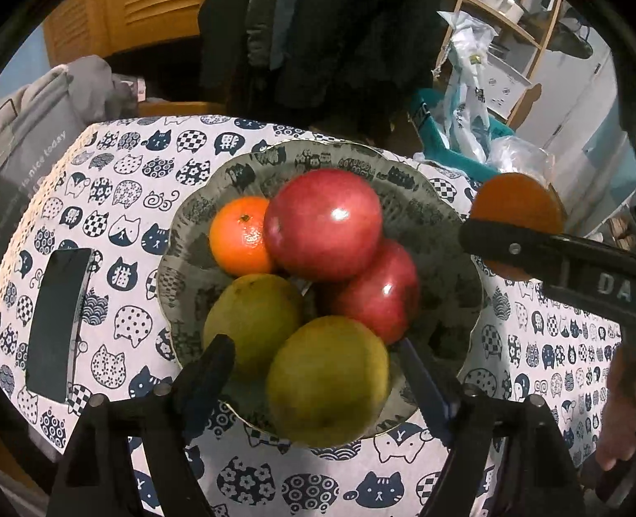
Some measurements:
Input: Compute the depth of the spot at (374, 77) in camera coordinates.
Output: 16.9 inches
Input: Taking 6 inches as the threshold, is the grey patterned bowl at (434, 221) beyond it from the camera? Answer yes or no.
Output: yes
